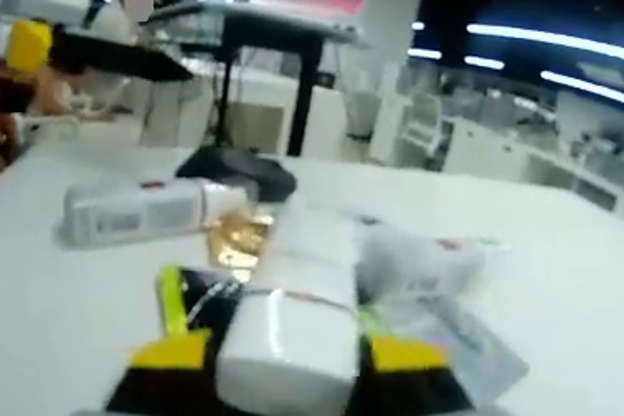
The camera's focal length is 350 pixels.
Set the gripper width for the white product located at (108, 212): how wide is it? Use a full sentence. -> To grasp the white product located at (108, 212), the gripper must open about 0.031 m.
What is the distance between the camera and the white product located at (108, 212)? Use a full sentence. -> The camera is separated from the white product located at (108, 212) by 0.167 m.
